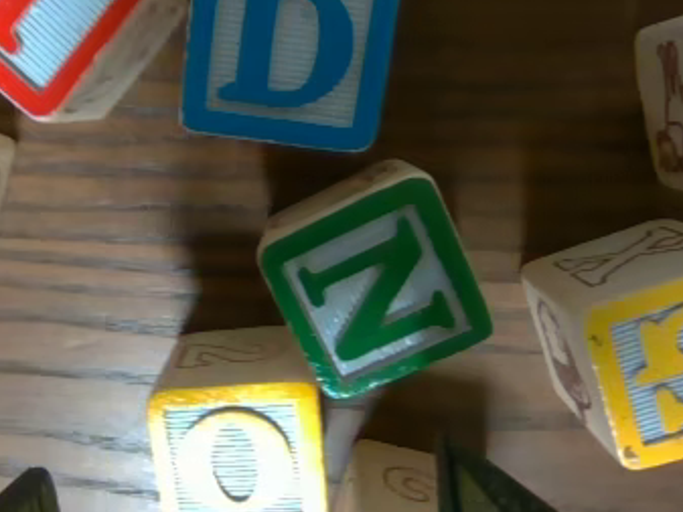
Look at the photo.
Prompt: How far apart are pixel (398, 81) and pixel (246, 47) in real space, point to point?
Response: 1.6 in

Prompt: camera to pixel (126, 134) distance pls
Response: 5.0 in

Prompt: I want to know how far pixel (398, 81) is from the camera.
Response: 5.1 in

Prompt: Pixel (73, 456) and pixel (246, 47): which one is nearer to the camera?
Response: pixel (246, 47)

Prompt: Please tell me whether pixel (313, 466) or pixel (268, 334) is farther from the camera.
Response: pixel (268, 334)

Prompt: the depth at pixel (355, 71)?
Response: 3.9 in

